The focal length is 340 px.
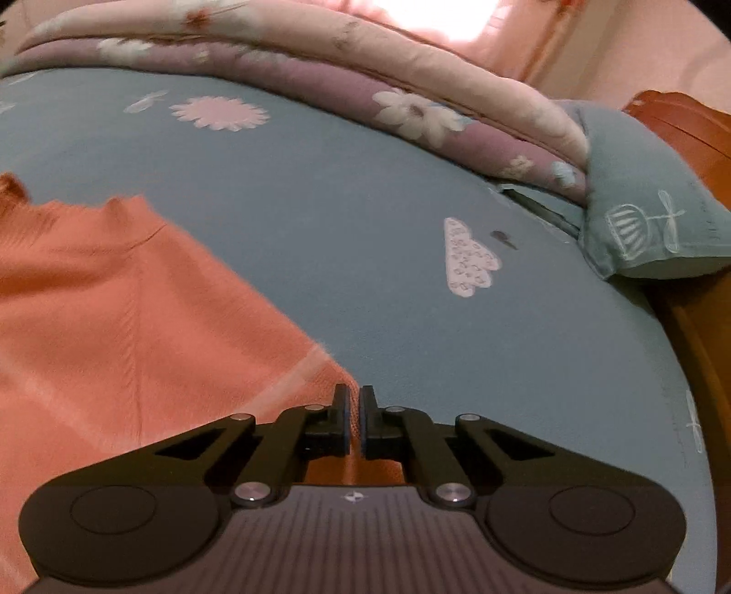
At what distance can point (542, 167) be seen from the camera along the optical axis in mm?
530

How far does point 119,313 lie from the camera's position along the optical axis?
16.1 cm

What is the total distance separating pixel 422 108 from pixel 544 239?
0.307m

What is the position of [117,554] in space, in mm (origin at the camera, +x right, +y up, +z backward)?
(-34, -35, -31)

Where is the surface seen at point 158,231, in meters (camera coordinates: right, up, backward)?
(-0.132, 0.056, -0.203)

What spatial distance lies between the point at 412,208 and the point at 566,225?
38.1 centimetres

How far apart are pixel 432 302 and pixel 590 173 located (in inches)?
21.31

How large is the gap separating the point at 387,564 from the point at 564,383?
0.977ft

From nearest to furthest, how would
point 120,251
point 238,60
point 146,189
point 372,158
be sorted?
point 120,251 < point 146,189 < point 372,158 < point 238,60

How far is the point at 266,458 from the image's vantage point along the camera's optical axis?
0.067 metres

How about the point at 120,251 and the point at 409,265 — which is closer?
the point at 120,251

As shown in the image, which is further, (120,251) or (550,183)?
(550,183)

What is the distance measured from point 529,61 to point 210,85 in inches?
70.49

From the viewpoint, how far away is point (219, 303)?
18.2cm

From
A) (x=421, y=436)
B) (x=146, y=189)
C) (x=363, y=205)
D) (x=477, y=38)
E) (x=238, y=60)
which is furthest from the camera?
(x=477, y=38)

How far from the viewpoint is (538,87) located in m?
1.455

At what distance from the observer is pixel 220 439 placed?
74 mm

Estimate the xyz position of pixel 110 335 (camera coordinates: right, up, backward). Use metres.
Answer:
(-0.130, -0.011, -0.152)

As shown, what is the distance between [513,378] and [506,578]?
240 mm

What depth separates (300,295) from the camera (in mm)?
231

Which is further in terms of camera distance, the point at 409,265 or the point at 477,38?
the point at 477,38

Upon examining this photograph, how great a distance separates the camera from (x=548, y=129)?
0.505 m

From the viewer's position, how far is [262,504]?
53mm
